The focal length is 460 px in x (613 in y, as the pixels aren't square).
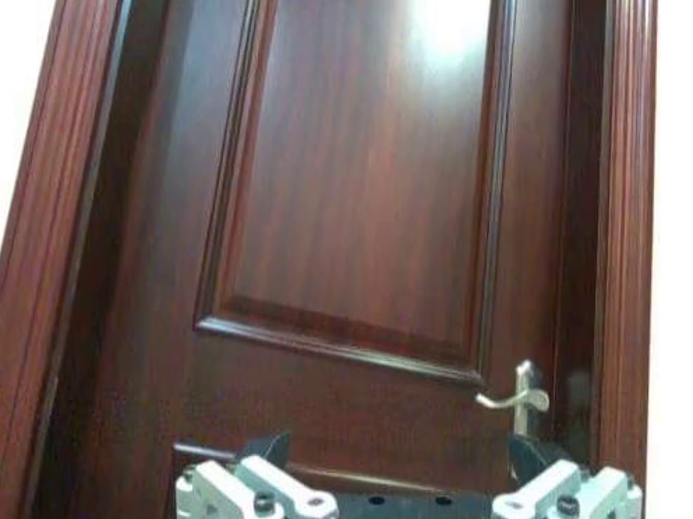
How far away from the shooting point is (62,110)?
58.7cm

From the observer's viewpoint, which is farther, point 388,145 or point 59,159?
point 388,145

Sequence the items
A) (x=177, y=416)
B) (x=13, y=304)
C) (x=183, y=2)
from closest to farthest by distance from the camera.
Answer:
(x=13, y=304)
(x=177, y=416)
(x=183, y=2)

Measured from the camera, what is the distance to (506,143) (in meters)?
0.78

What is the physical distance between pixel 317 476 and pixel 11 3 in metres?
0.62

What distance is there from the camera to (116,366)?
2.114ft

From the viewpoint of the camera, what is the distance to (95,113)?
0.59m

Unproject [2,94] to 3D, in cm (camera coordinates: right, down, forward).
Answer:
(-42.8, -15.3, 60.8)

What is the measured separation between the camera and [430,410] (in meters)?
0.68

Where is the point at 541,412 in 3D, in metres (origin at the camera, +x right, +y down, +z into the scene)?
(0.309, 0.181, 0.694)

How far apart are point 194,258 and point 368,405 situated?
30.1 centimetres

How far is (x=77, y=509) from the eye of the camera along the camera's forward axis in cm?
60.6

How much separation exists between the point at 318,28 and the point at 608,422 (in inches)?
24.85

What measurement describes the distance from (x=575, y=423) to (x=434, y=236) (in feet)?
0.99

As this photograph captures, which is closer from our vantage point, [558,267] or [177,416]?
[177,416]

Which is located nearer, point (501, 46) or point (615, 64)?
point (615, 64)

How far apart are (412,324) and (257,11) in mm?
444

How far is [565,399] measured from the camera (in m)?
0.68

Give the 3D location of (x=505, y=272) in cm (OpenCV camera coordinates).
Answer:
(26.2, 1.7, 73.8)

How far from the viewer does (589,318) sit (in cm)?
66.7

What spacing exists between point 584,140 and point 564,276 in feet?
0.57

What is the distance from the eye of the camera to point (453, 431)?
0.68m

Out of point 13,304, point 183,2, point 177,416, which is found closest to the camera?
point 13,304
